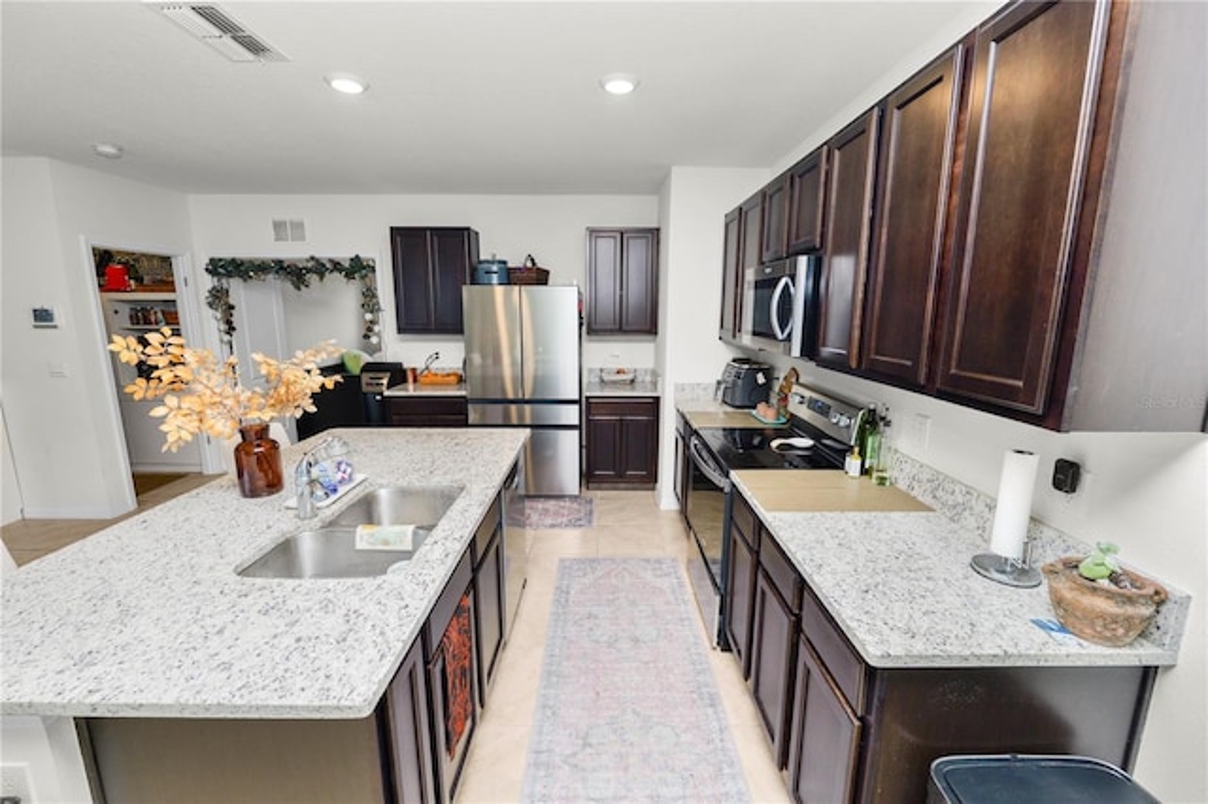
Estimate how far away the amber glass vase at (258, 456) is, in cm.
177.3
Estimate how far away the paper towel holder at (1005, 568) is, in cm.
131.4
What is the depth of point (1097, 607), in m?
1.03
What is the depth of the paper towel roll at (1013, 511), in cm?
127.6
